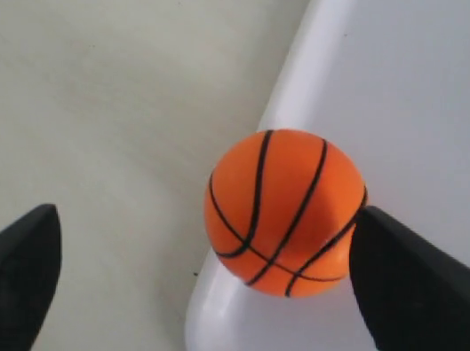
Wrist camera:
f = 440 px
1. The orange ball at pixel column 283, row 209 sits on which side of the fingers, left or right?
Right
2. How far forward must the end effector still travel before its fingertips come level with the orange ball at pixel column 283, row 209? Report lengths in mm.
Roughly 12 mm
